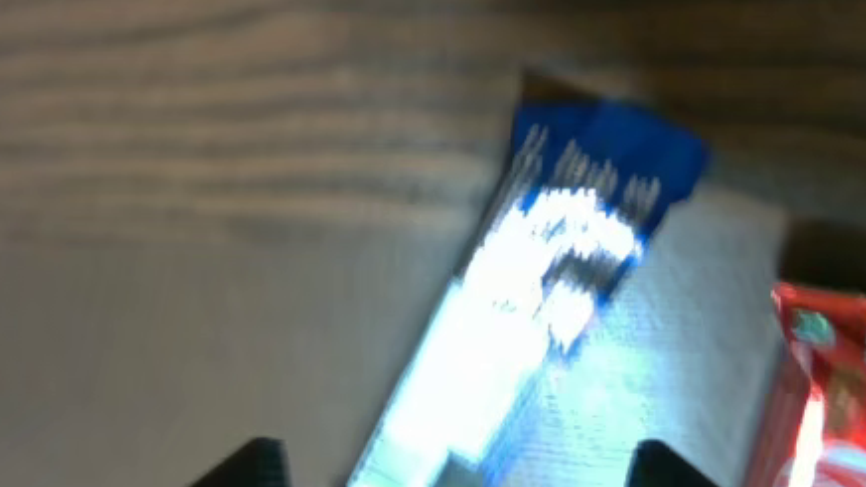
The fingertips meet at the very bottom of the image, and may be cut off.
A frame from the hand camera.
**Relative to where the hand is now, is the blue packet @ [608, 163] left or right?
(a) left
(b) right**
(b)

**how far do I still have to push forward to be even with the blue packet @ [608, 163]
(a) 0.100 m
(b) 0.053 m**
(b)

